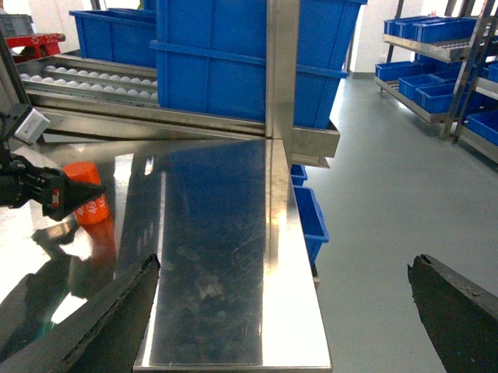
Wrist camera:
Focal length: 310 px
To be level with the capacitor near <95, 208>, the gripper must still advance 0.301 m.
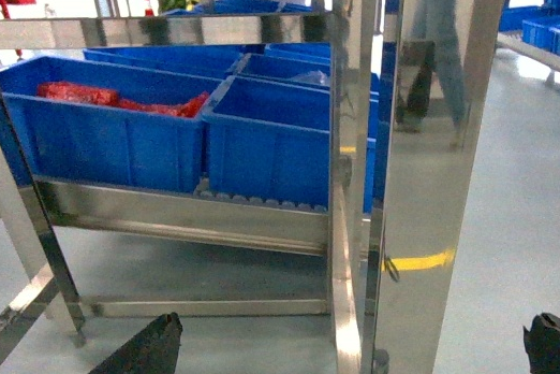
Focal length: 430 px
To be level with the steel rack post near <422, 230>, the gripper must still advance 0.110 m.
